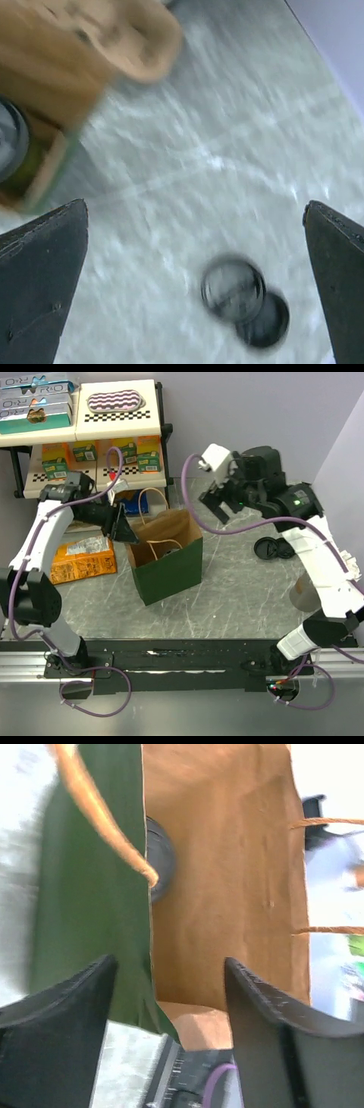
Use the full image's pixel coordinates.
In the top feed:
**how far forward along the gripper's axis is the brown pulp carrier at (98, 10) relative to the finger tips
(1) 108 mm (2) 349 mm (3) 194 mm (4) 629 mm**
2

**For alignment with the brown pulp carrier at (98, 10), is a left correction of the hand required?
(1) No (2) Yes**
2

